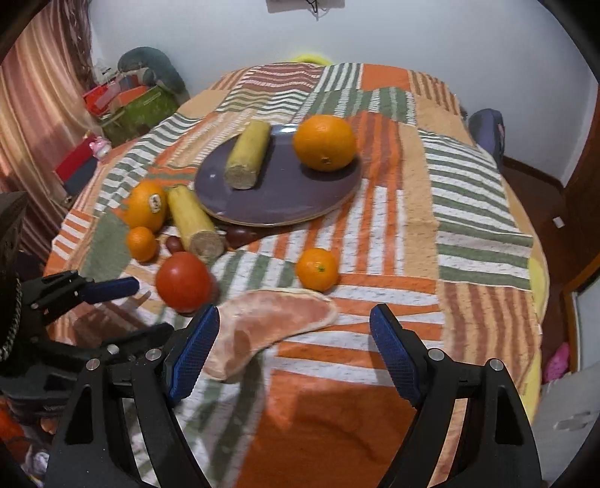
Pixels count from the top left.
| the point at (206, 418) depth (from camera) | 120 millimetres |
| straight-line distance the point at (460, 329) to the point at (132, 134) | 1738 millimetres |
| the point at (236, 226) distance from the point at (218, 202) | 47 millimetres |
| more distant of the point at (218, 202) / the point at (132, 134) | The point at (132, 134) |
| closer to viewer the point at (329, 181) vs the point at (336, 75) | The point at (329, 181) |
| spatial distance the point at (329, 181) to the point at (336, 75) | 413 millimetres |
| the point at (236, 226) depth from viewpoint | 207 millimetres |
